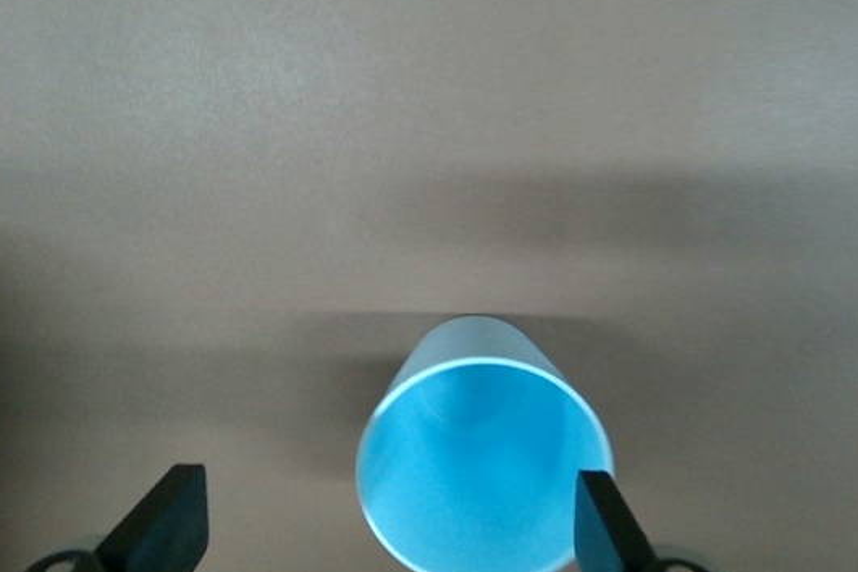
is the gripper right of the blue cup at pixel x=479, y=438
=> no
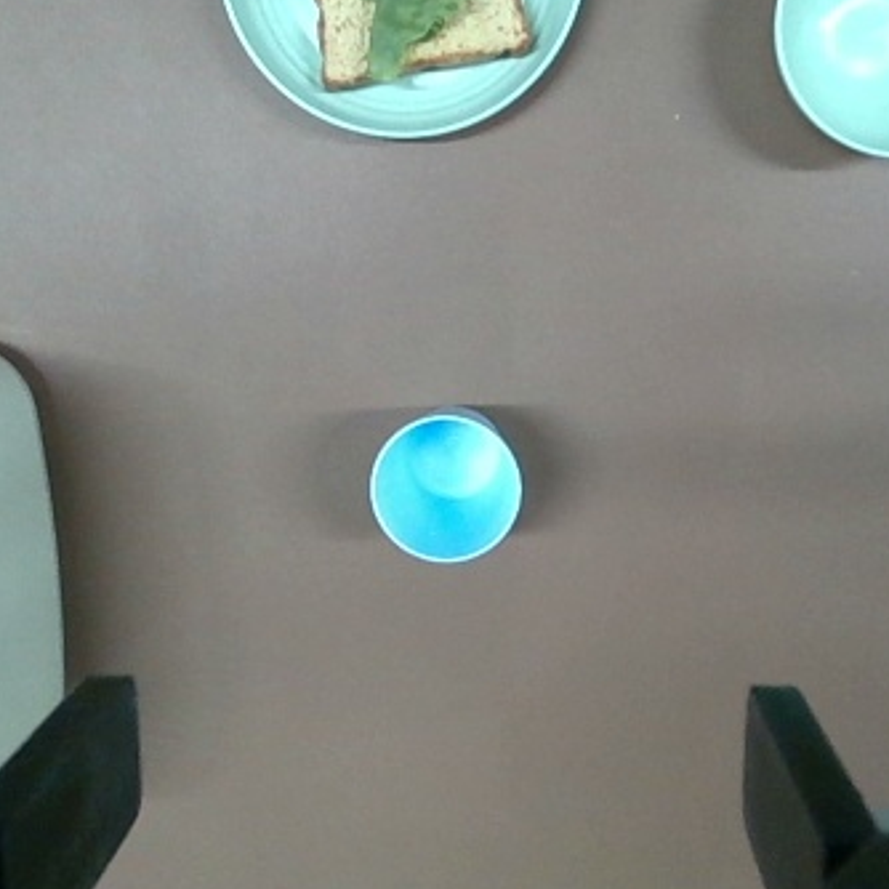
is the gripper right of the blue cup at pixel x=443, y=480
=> yes
